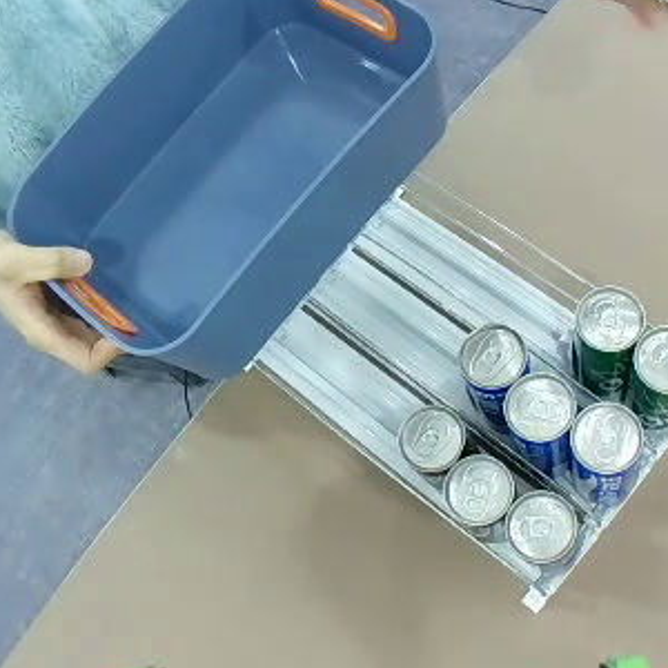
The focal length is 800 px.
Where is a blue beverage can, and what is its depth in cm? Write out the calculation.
Pixel: (539, 401)
Edges: (506, 425), (571, 425)
Span in pixels = 571 - 506 = 65 px
True span: about 4.6 cm
Distance from the camera = focal length * true span / span in pixels = 800 * 4.6 / 65 = 56.6 cm
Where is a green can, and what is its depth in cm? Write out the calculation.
Pixel: (608, 312)
Edges: (574, 333), (633, 349)
Span in pixels = sqrt((633 - 574)^2 + (349 - 333)^2) = 61 px
True span: about 4.4 cm
Distance from the camera = focal length * true span / span in pixels = 800 * 4.4 / 61 = 57.7 cm
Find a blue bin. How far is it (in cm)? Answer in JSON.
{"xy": [221, 172], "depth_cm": 59.4}
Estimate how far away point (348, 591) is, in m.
0.704
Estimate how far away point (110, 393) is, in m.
1.849
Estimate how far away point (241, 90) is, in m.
0.607
